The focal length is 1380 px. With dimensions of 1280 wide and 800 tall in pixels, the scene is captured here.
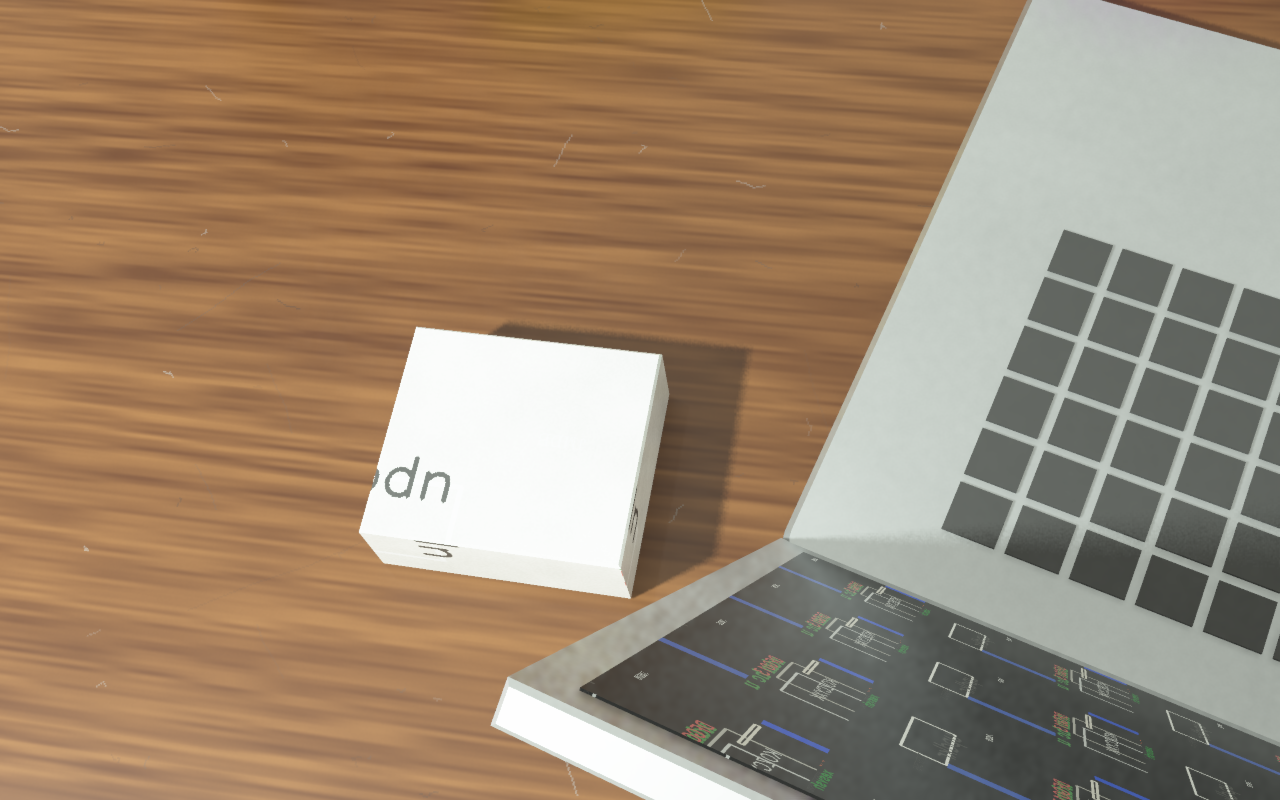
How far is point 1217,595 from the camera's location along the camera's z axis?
0.387 metres

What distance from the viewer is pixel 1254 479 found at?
0.401 metres

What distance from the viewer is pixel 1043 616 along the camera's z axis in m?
0.391

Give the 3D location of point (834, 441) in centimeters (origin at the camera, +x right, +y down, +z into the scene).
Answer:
(5.9, 1.3, 42.0)

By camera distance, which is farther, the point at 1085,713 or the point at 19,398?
the point at 19,398

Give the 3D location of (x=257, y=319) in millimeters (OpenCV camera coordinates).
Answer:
(-131, -28, 474)

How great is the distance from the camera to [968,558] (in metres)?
0.400

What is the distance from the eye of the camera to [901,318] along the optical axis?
1.432ft

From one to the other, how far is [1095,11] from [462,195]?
0.755ft

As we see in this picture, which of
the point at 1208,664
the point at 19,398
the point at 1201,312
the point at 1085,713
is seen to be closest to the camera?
the point at 1085,713

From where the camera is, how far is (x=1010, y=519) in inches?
15.91

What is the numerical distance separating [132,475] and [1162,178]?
1.147 feet

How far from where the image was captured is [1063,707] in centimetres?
31.6

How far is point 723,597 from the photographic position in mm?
307

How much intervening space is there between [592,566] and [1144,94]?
0.247 m

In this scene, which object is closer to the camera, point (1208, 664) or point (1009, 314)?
point (1208, 664)

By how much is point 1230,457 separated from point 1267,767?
105 millimetres

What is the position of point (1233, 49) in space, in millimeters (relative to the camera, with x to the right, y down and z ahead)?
(201, -119, 469)

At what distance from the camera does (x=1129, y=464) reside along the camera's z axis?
40.7 cm

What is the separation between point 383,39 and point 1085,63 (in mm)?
255

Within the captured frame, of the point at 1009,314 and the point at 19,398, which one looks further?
the point at 19,398

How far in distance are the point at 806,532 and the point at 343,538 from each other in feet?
0.476

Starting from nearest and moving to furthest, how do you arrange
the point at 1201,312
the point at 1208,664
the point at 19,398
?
the point at 1208,664 → the point at 1201,312 → the point at 19,398
